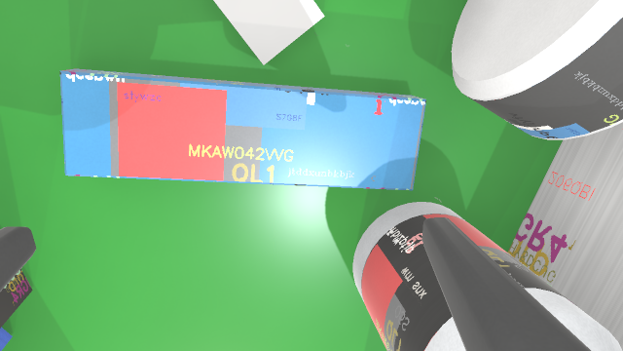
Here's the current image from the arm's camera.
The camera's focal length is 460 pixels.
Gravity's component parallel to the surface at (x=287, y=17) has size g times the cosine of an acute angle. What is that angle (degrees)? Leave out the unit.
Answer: 90
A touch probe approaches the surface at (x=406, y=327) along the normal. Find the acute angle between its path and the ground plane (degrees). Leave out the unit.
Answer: 0
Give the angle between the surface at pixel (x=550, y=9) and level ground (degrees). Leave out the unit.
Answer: 90
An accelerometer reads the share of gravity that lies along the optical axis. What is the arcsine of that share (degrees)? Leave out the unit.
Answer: 72
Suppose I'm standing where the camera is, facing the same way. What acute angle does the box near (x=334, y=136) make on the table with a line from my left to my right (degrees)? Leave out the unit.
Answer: 5
